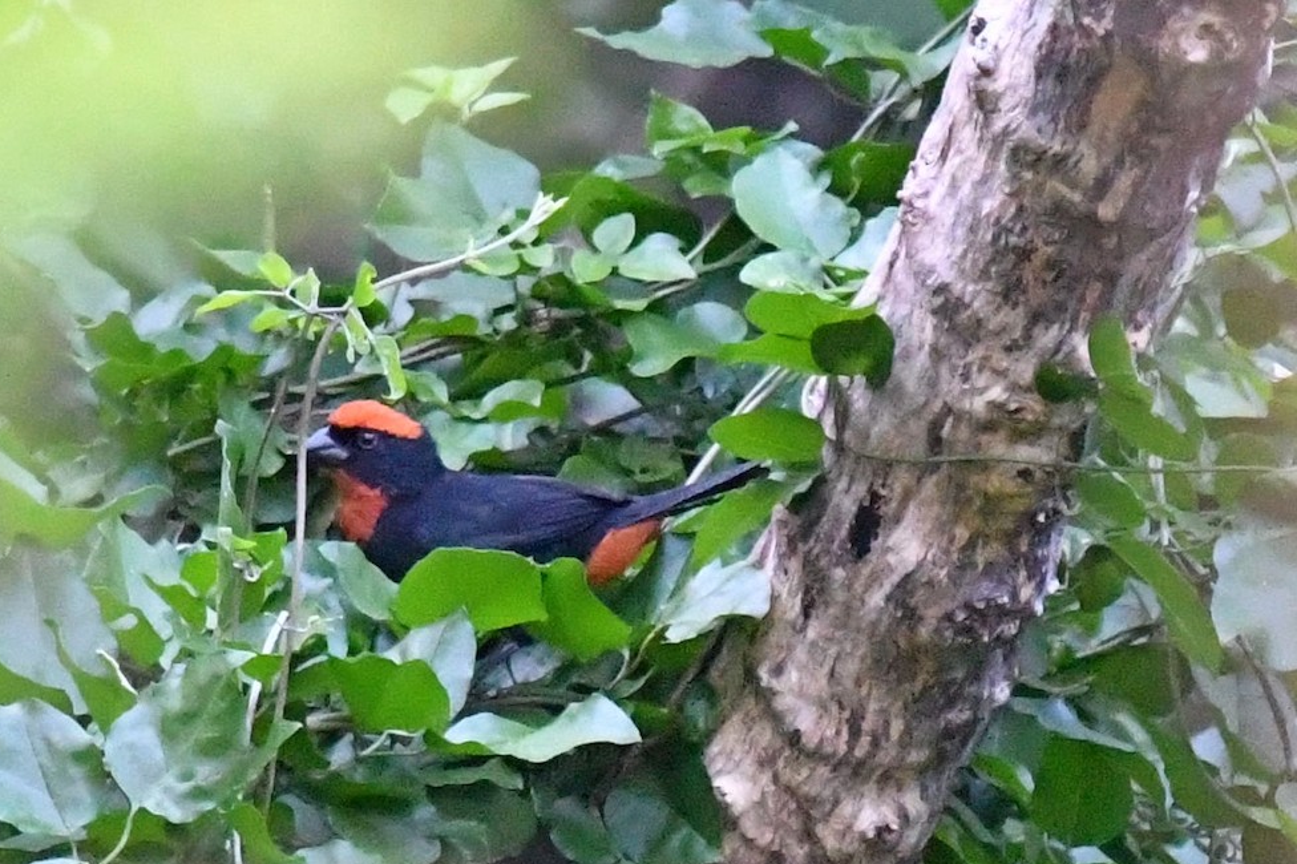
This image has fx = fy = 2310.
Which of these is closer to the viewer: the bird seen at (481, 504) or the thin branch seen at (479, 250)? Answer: The thin branch is closer.
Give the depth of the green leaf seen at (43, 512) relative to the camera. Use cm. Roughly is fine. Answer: 75 centimetres or so.
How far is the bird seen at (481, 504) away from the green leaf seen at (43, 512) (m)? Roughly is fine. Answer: About 0.31 metres apart.
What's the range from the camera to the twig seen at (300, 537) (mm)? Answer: About 737 millimetres from the camera.
